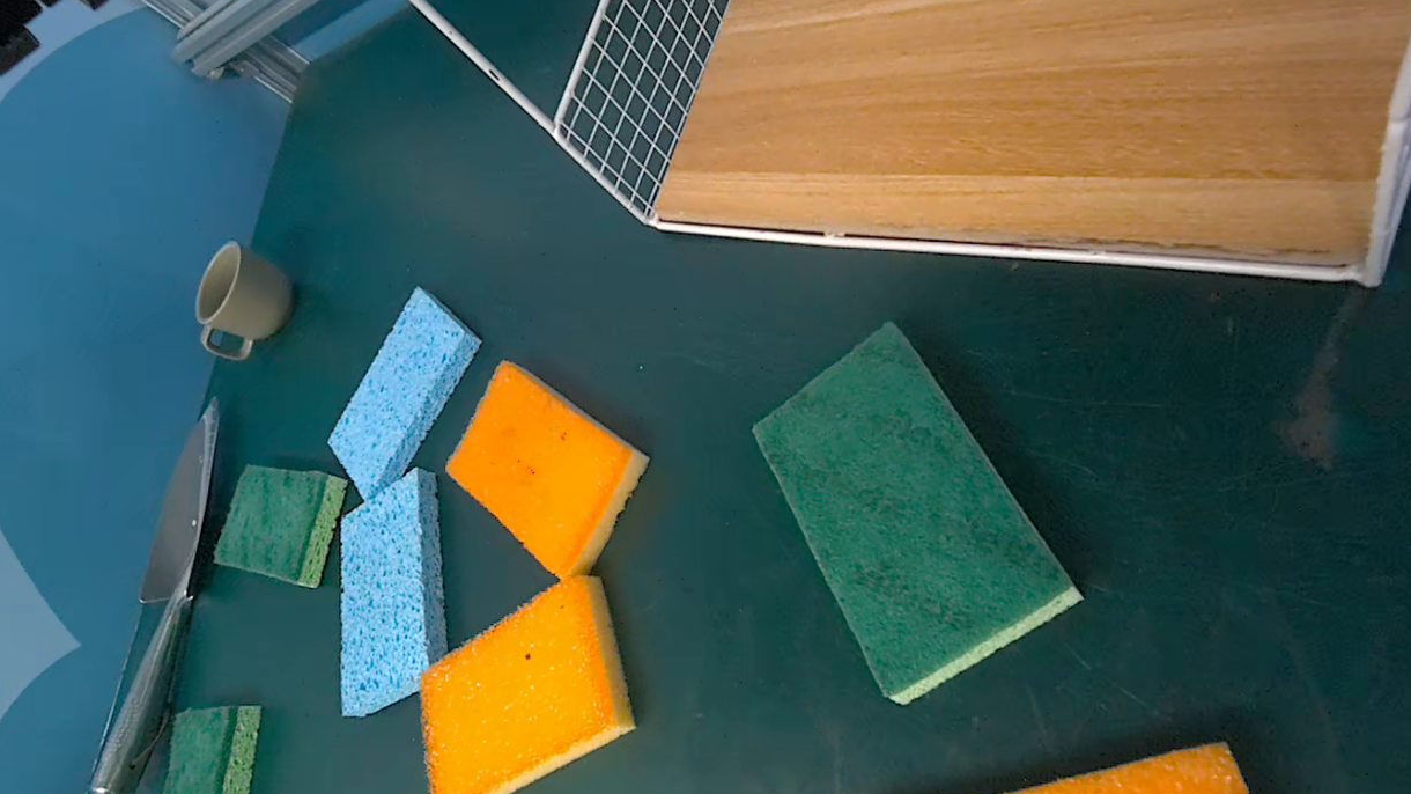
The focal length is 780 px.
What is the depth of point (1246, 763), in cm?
22.4
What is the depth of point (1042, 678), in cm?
26.0
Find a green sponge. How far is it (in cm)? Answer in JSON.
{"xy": [214, 735], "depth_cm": 51.9}
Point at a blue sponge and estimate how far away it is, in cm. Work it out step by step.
Position in the image: (429, 344)
Edge pixels: (350, 479), (450, 313)
Apparent size = sqrt((450 - 350)**2 + (479 - 313)**2) = 194 px
Physical size ~ 12.3 cm
Depth = focal length * physical size / apparent size = 780 * 12.3 / 194 = 49.5 cm
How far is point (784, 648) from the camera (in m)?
0.318
